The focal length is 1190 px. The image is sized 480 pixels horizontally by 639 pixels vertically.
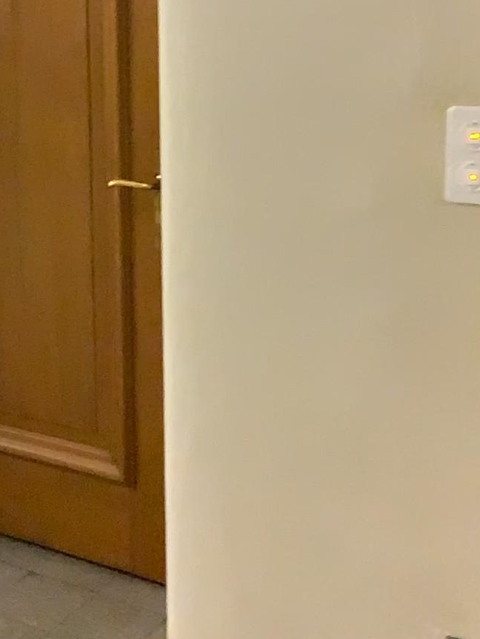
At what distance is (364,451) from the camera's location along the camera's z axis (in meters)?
1.98

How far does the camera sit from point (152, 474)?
2895 mm

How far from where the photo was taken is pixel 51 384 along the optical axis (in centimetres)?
302

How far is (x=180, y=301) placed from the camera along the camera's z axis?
6.77 ft

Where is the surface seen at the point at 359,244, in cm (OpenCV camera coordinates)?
(19, -12, 189)

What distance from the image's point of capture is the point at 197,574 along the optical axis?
7.20ft

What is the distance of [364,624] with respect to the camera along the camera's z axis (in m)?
2.06

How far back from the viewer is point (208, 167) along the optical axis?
1972 millimetres

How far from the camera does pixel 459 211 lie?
70.4 inches

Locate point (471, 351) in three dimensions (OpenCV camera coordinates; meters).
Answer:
(0.34, 0.04, 1.84)

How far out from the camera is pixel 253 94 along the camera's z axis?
6.26 feet
